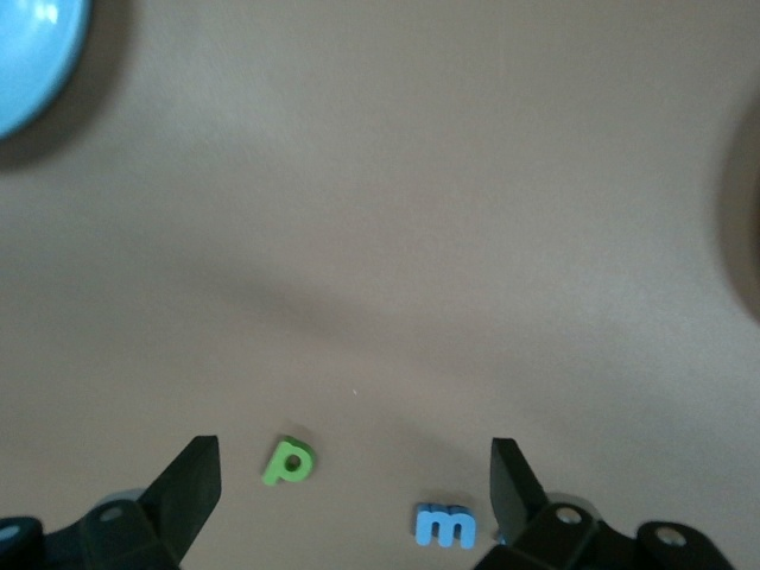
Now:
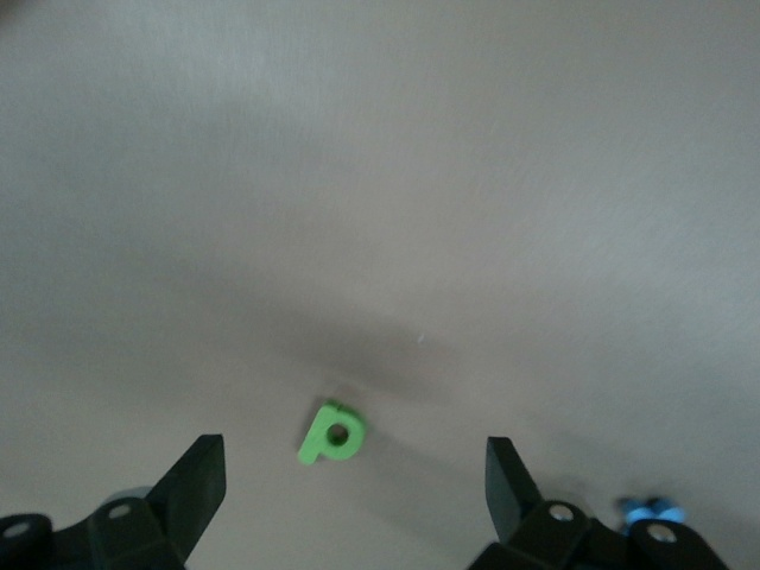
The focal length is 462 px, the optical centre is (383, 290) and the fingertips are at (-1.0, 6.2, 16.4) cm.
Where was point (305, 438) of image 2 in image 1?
[268, 464]
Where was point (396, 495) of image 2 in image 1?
[336, 510]
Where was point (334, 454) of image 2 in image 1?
[290, 477]
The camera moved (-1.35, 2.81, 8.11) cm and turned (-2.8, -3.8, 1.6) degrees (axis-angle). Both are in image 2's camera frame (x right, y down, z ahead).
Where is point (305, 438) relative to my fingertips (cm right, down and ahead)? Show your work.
In image 1: (268, 464)
Lens distortion: small
With the camera's turn undone = (268, 464) rotated by (2.8, 3.8, -1.6) degrees = (306, 439)
Parallax in x = 306 - 305 = 1 px, too small to triangulate
Depth ≈ 21.1 cm
Right of the camera = (x - centre x) · depth / focal length = (305 - 383) · 21.1 / 462 = -3.6 cm
Down from the camera = (y - centre y) · depth / focal length = (438 - 290) · 21.1 / 462 = 6.8 cm
From the fingertips = (right, down, depth) - fingertips = (-3.6, 6.8, 21.1) - (-1.0, 6.2, 16.4) = (-2.6, 0.6, 4.7) cm
Would the fingertips close on that exact spot? no
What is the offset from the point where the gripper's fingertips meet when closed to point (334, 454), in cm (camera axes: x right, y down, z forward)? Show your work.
In image 1: (290, 477)
Lens distortion: small
With the camera's turn undone = (290, 477) rotated by (2.8, 3.8, -1.6) degrees = (328, 451)
Parallax in x = 328 - 334 = -6 px, too small to triangulate
Depth ≈ 21.2 cm
Right of the camera = (x - centre x) · depth / focal length = (334 - 383) · 21.2 / 462 = -2.2 cm
Down from the camera = (y - centre y) · depth / focal length = (454 - 290) · 21.2 / 462 = 7.5 cm
From the fingertips = (right, down, depth) - fingertips = (-2.2, 7.5, 21.2) - (-1.0, 6.2, 16.4) = (-1.2, 1.3, 4.8) cm
Would the fingertips close on that exact spot? no
